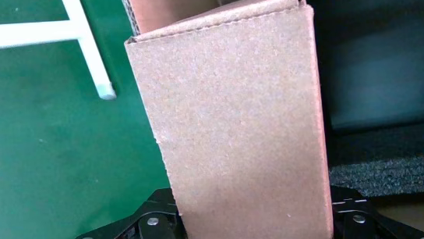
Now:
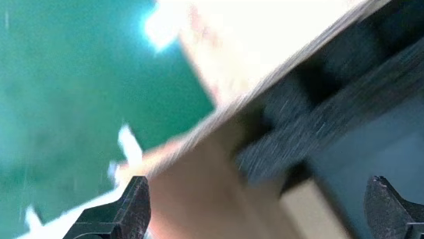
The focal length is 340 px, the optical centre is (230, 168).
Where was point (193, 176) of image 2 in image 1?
out of view
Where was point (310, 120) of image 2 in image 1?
out of view
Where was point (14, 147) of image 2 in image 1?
out of view
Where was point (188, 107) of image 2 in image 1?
out of view
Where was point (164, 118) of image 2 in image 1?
out of view
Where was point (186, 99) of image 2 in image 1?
out of view
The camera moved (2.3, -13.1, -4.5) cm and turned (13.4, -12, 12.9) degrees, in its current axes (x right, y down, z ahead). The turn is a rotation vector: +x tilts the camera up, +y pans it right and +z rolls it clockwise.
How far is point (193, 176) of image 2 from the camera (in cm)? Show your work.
In image 1: out of view, so can't triangulate
Depth by eye ≈ 36.2 cm
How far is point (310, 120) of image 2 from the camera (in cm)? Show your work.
In image 1: out of view, so can't triangulate
Depth by eye ≈ 33.2 cm
